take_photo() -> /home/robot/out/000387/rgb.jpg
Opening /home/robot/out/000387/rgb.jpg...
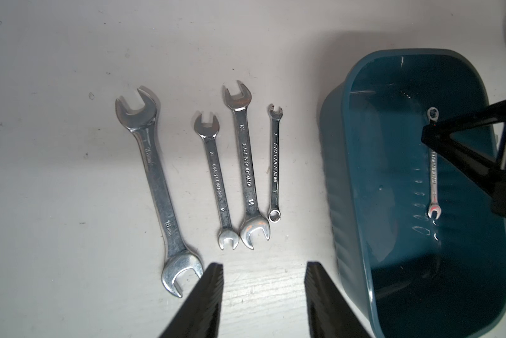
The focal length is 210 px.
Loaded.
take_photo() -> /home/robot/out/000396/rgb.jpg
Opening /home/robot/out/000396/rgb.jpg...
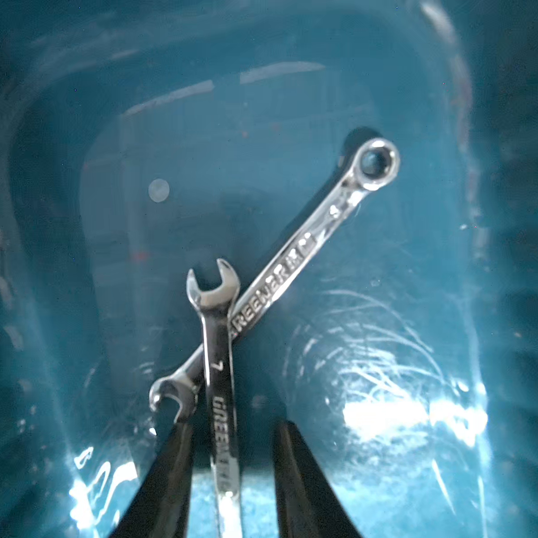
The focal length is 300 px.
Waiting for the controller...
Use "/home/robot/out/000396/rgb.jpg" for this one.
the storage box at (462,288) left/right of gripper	Right.
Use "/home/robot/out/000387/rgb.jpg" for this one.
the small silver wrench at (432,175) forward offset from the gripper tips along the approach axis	0.15 m.
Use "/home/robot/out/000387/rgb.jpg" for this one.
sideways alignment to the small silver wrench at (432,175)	Right 0.20 m.
